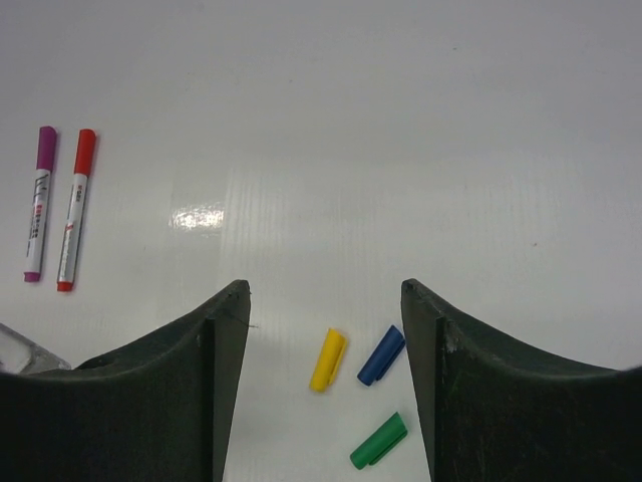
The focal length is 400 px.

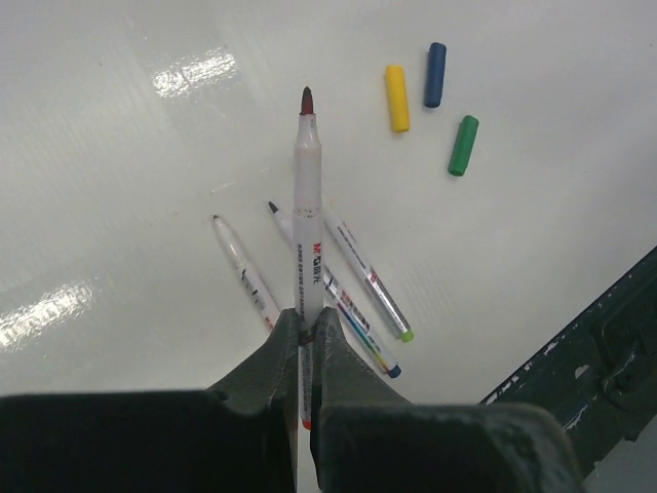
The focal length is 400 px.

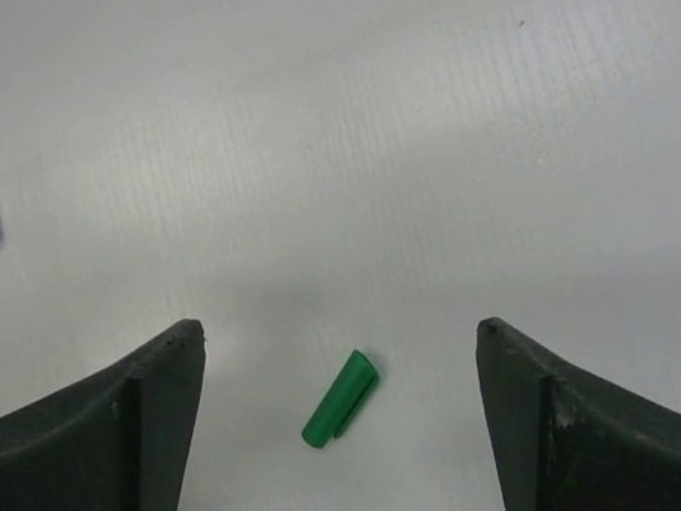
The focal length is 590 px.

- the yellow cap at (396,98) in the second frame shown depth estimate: 258 millimeters
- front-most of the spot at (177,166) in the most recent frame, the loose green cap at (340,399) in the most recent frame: the loose green cap at (340,399) in the most recent frame
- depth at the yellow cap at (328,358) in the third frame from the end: 262 millimeters
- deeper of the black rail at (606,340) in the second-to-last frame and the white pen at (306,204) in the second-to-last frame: the black rail
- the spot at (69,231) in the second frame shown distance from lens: 194 millimeters
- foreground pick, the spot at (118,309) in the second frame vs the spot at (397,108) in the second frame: the spot at (118,309) in the second frame
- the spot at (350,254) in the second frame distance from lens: 245 millimeters
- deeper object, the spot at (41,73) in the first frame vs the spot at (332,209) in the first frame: the spot at (41,73) in the first frame
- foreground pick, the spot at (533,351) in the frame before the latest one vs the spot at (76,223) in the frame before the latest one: the spot at (76,223) in the frame before the latest one
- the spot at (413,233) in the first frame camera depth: 279 millimeters
